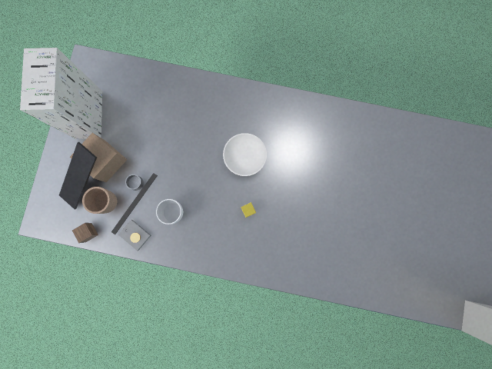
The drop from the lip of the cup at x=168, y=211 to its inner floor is 5.0 cm.
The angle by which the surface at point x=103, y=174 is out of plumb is 0 deg.
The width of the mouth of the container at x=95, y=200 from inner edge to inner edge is 5.9 cm.
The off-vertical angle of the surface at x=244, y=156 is 90 deg.
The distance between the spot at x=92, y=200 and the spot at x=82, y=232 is 8.6 cm.
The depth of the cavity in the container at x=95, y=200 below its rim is 5.5 cm.
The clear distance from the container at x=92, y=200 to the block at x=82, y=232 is 3.2 cm.
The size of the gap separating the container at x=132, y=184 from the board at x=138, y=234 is 7.8 cm.
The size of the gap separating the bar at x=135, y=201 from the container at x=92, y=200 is 3.0 cm.
